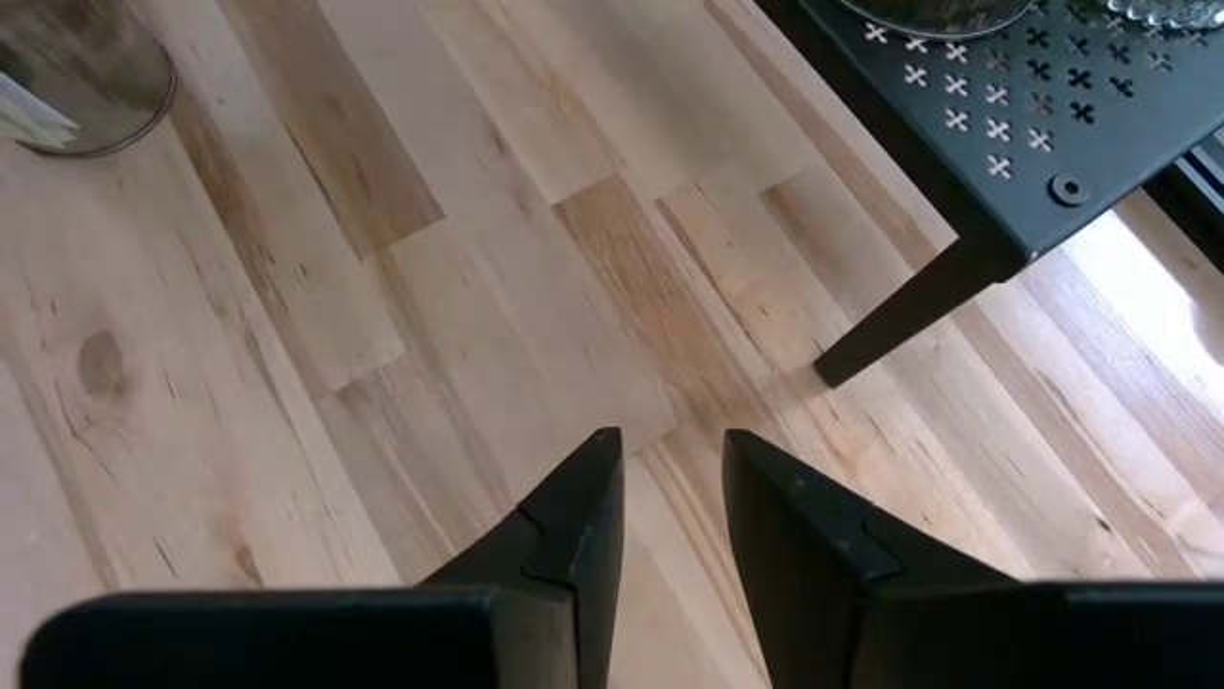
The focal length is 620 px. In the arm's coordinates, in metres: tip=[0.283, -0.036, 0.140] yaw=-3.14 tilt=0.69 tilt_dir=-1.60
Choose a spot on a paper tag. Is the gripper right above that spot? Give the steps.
Paper tag: at (35, 125)
Spot straight below the gripper: (641, 512)
Gap right in the image ≈ -0.278 m
Gap up in the image ≈ 0.168 m
Image right, in the arm's axes = (cos(yaw), sin(yaw)) = (cos(-3.14), sin(-3.14)) = (-1.000, -0.002)
Image up, in the arm's axes = (-sin(yaw), cos(yaw)) = (0.002, -1.000)
Move = gap right · image right + gap up · image up = -0.278 · (-1.000, -0.002) + 0.168 · (0.002, -1.000) = (0.278, -0.167) m
Target = tip + move = (0.283, -0.036) + (0.278, -0.167) = (0.561, -0.203) m
Distance to move = √(0.278² + (-0.167)²) = 0.324 m
Lined up (within 0.02 m)? 0.324 ≥ 0.02, so no
